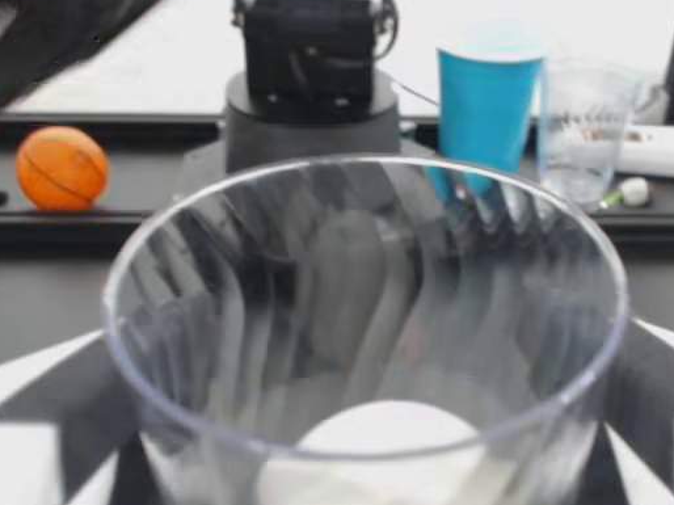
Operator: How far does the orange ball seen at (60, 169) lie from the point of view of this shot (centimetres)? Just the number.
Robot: 60.1
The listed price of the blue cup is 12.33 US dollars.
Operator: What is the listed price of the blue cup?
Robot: 12.33 US dollars
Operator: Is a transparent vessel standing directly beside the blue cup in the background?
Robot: Yes
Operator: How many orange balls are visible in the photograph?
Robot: There is one orange ball visible.
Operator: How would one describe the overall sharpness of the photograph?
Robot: Soft and somewhat blurry
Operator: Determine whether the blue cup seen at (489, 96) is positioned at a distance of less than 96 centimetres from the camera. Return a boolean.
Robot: true
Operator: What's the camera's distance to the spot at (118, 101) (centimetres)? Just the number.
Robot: 82.6
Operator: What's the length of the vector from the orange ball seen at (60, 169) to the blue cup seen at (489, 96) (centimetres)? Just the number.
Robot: 31.3
